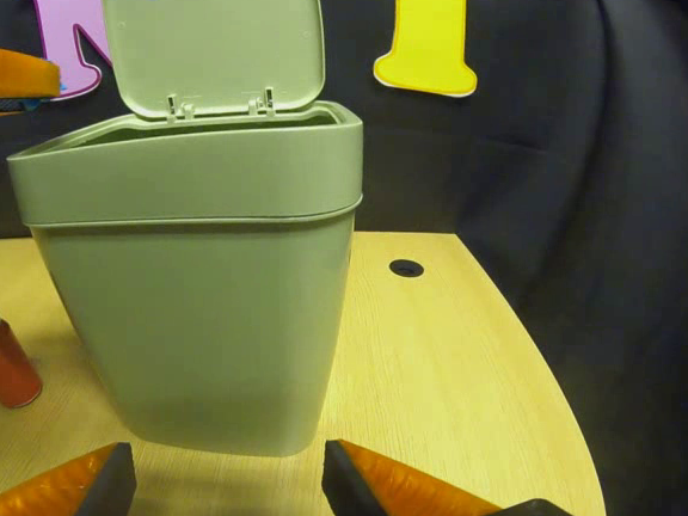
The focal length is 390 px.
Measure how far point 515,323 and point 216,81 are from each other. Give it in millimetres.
479 mm
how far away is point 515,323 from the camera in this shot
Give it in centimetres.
49.1 cm
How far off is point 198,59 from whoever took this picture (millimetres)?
277 mm
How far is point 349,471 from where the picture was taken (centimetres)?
11.7 cm
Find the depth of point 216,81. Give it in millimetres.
292 mm
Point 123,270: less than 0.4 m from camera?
Yes
